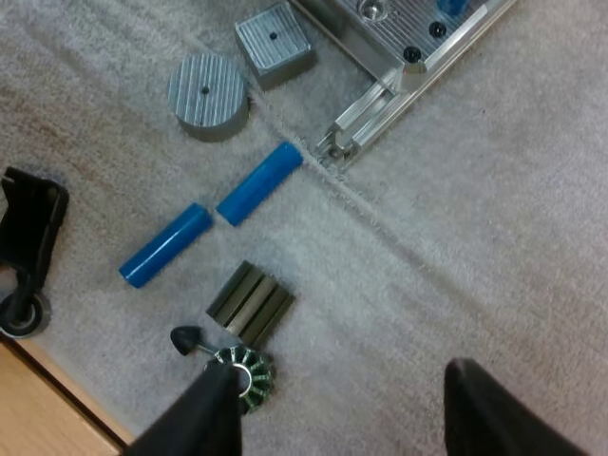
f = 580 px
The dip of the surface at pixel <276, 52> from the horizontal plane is 2°.
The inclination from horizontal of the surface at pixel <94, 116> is 0°.
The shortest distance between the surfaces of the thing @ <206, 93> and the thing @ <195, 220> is 4.3 cm.
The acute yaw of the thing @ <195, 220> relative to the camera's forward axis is 45°.
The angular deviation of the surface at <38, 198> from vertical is 83°.
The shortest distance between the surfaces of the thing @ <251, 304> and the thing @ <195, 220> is 3.9 cm.
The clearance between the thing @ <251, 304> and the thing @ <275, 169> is 3.1 cm.
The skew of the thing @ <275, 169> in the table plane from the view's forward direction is 42°.
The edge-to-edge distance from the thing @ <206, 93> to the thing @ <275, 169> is 2.7 cm.
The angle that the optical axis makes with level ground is 80°.
